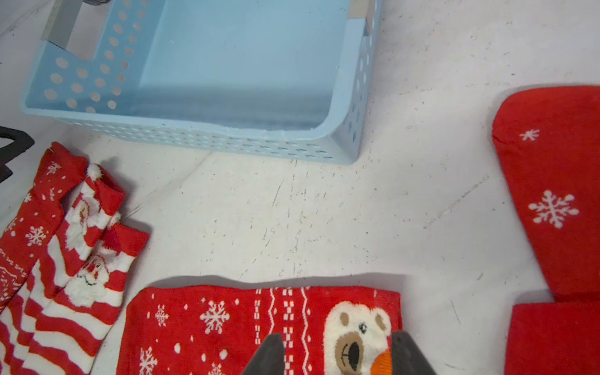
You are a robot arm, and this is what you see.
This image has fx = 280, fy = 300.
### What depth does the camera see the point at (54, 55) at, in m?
0.287 m.

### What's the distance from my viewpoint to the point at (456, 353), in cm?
16.6 cm.

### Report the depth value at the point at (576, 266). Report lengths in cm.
14.5 cm.

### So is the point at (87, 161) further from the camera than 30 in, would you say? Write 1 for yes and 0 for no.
0

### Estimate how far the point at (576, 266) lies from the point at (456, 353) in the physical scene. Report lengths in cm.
8.6 cm.

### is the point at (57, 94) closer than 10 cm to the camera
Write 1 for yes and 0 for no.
0

